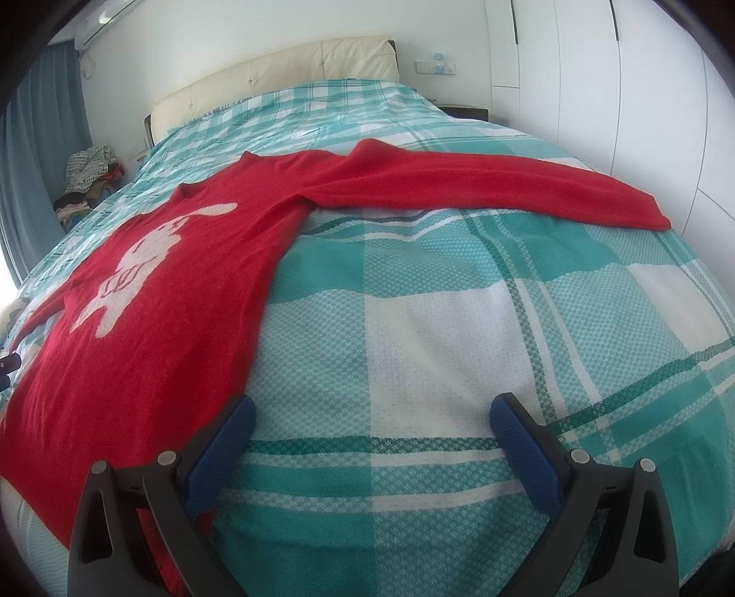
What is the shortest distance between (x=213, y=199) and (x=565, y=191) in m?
0.375

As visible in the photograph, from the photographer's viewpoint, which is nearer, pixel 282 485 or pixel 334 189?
pixel 282 485

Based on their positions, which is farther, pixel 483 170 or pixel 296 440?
pixel 483 170

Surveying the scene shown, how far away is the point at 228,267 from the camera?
0.535 feet

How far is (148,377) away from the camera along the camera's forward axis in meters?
0.106

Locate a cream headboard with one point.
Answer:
[275,74]

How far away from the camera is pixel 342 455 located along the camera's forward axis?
85 millimetres

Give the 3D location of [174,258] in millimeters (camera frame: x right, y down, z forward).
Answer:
(-164, -48, 193)

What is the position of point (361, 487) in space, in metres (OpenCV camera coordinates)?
(-0.003, 0.053, 0.076)

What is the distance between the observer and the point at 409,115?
2.339 ft

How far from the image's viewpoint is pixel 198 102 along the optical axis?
3.610 feet

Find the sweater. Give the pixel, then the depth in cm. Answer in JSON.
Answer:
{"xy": [174, 294], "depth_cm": 15.2}

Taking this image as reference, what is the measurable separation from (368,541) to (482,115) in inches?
69.32

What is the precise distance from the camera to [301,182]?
26.0cm

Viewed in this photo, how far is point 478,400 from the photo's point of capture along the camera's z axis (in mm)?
98

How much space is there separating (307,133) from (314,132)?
2.2 cm

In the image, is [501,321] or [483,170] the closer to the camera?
[501,321]

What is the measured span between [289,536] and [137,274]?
9.86 inches

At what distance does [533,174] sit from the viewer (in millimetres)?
192
